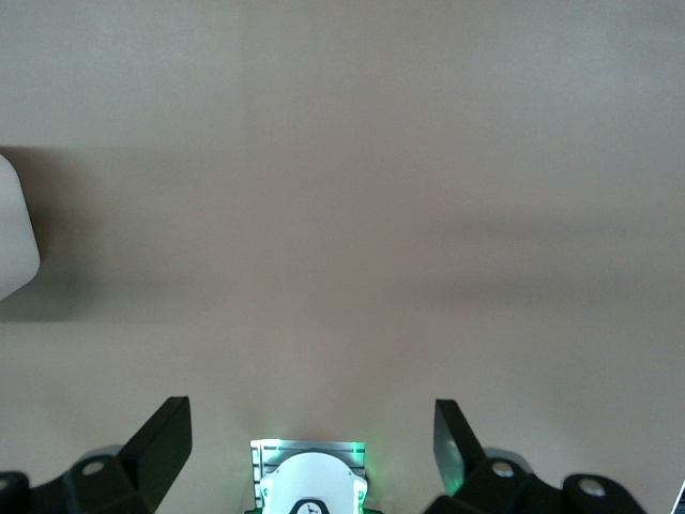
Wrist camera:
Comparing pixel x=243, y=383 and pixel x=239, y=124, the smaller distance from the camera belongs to pixel x=239, y=124.
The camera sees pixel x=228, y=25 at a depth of 0.492 m.
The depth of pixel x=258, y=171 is 0.552 m.
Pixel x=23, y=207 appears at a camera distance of 0.543 m.
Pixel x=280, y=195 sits 0.562 m from the camera.
